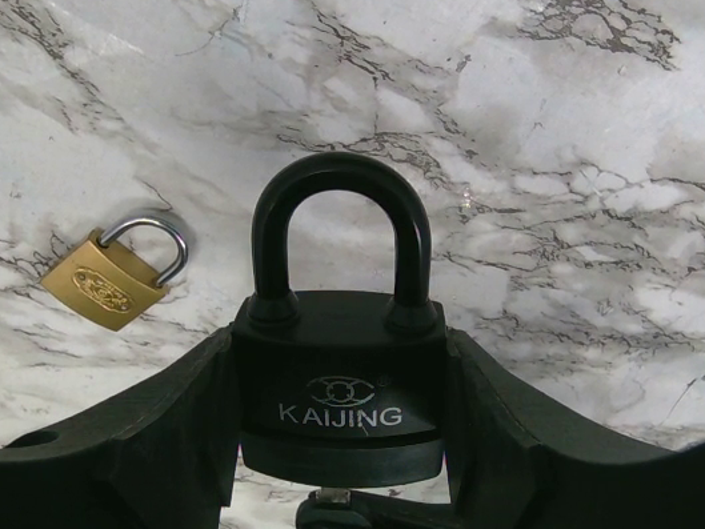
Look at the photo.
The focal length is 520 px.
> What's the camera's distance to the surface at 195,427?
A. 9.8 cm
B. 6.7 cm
A
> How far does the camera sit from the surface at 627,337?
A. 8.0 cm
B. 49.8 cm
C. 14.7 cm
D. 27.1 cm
D
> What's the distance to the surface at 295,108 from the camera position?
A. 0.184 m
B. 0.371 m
A
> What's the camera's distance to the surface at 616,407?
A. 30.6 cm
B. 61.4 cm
A
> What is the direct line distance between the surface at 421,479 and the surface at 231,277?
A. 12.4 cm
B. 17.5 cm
A
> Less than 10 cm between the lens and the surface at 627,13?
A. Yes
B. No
B
